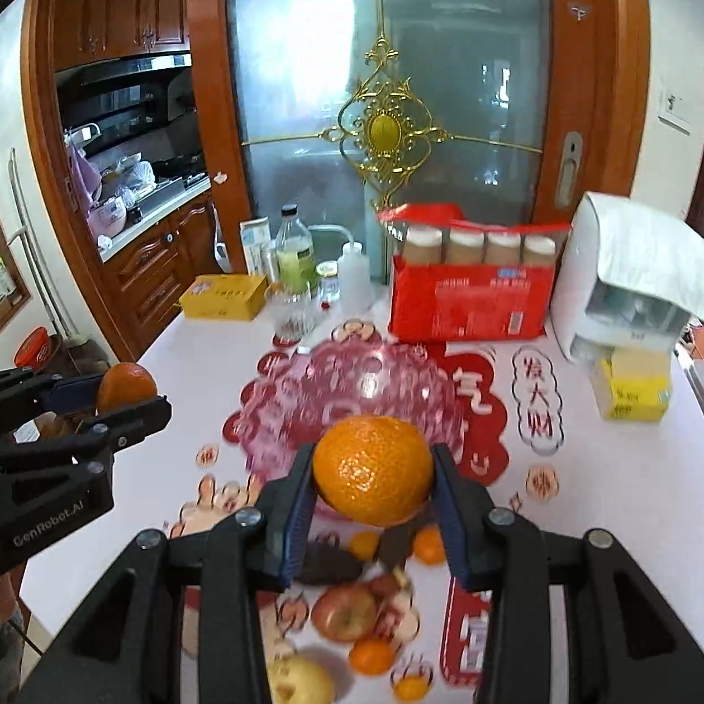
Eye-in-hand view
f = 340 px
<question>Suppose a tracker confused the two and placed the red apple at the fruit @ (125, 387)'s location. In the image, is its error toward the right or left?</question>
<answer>left</answer>
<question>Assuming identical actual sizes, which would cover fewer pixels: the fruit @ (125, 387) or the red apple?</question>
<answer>the red apple</answer>
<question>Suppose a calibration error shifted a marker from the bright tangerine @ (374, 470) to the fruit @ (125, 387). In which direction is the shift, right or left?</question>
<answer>left</answer>
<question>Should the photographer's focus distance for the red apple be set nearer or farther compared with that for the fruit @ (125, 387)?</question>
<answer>farther</answer>
